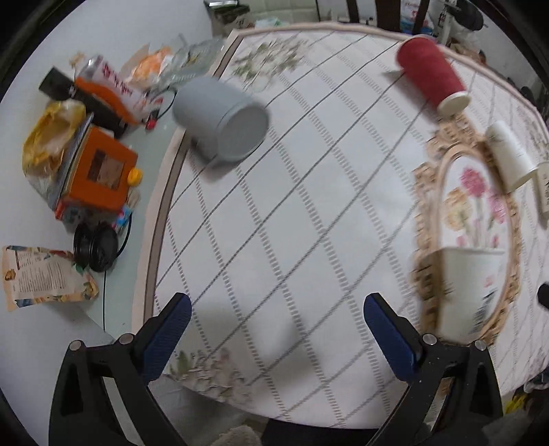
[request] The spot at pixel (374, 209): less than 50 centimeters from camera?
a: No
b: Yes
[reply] b
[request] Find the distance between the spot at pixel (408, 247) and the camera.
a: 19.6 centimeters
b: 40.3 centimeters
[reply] a
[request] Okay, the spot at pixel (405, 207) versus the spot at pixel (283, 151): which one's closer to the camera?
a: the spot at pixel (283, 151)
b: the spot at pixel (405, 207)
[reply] b
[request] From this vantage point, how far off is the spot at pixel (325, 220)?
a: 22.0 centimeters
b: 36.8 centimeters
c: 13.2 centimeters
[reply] a
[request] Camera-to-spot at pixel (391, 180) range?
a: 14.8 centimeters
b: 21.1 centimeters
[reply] b
